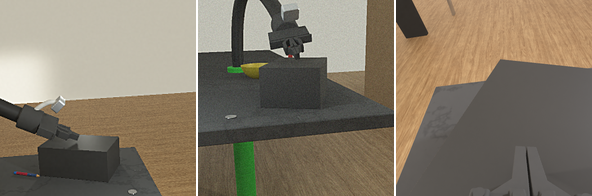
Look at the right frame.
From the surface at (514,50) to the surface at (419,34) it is 1.34 m.
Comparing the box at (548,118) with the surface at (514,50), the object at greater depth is the surface at (514,50).
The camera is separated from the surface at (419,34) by 2.22 m.
